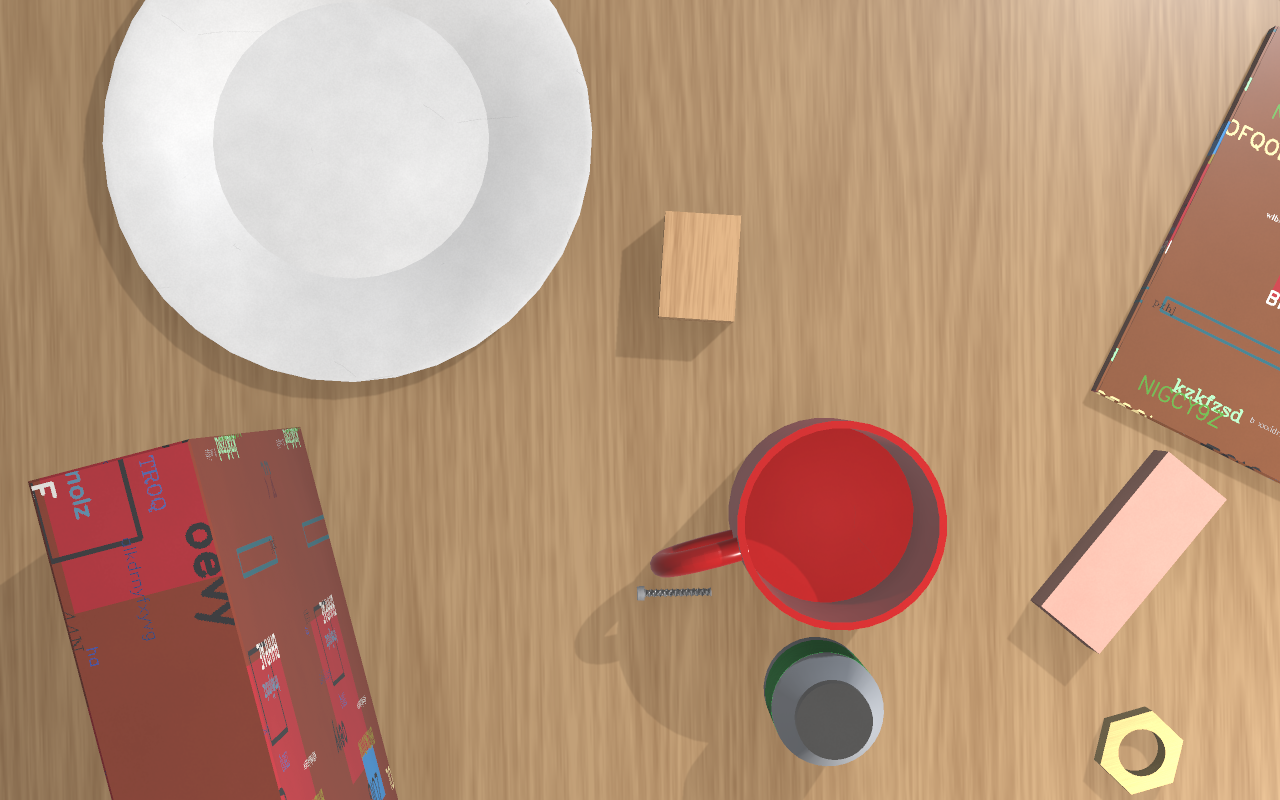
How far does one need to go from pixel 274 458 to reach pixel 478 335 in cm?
12.6

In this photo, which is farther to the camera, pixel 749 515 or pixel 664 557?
pixel 749 515

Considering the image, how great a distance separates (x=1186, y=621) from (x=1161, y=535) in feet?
0.177

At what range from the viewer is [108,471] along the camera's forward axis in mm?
890

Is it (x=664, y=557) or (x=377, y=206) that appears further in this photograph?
(x=377, y=206)

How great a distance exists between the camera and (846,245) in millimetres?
1183

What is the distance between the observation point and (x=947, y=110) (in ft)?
3.879

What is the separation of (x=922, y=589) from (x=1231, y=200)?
233 millimetres

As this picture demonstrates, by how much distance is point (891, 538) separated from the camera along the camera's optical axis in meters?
1.179

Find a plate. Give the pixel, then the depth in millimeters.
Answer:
(347, 172), 1178 millimeters

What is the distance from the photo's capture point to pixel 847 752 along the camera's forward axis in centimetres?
106.5

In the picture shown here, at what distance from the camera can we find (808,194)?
1.182 m

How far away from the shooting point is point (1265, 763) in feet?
3.883

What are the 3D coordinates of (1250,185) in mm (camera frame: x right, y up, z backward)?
(262, 92, -1168)

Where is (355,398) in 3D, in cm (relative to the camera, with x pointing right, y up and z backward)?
(-12.4, 0.1, -118.3)

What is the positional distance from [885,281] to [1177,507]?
0.158 m

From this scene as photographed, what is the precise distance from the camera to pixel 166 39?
116.8 centimetres
